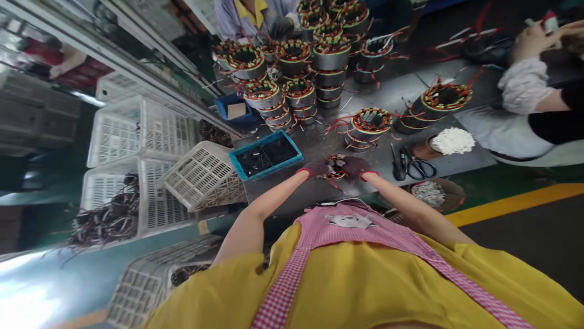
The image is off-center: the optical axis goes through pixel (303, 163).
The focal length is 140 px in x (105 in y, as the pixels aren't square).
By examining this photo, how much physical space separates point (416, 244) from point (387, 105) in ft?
2.369

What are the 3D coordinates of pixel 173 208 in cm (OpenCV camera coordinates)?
(-87.6, 39.9, 96.4)

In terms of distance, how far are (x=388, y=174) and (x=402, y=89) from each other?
0.525m

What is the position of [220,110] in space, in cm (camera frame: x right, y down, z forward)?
(-38.8, -33.2, 67.3)

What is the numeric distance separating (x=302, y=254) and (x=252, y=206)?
18.5 cm

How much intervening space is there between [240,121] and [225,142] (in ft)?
2.175

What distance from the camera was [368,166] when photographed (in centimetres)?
48.7

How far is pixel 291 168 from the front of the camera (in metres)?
0.675

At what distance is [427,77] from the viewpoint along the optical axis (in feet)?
2.091

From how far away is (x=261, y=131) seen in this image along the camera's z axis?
72.5 cm

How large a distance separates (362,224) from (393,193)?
13.6 centimetres

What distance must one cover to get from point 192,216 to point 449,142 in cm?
152.1

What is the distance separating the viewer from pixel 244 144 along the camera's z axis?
0.748m

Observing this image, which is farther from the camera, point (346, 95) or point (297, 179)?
point (346, 95)

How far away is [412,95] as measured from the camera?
63.7 centimetres

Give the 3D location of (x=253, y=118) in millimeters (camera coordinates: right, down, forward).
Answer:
(-229, -275, 661)

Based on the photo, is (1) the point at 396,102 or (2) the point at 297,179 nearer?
(2) the point at 297,179

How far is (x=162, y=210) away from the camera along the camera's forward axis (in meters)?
0.898

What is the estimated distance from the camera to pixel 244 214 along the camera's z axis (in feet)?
1.053

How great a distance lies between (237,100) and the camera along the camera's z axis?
706 millimetres
